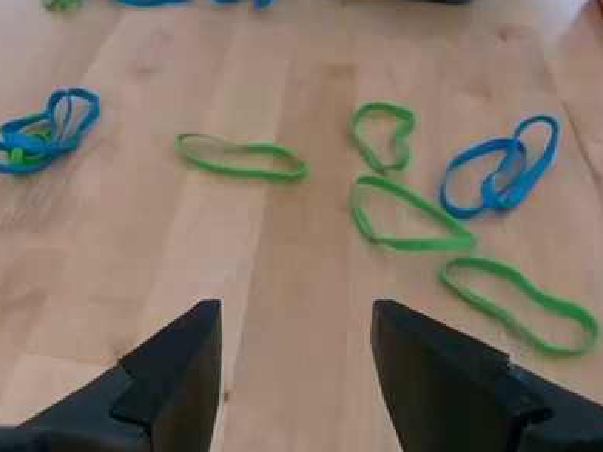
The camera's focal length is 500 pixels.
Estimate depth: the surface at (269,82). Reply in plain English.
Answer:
Depth: 14 inches.
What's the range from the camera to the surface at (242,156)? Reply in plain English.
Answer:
It's roughly 12 inches from the lens.
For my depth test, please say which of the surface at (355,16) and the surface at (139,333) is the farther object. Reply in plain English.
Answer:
That would be the surface at (355,16).
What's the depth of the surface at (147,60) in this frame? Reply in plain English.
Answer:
Roughly 14 inches.
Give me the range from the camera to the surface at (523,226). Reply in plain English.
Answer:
It's roughly 11 inches from the lens.
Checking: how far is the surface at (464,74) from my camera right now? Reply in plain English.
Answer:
Maybe 15 inches.
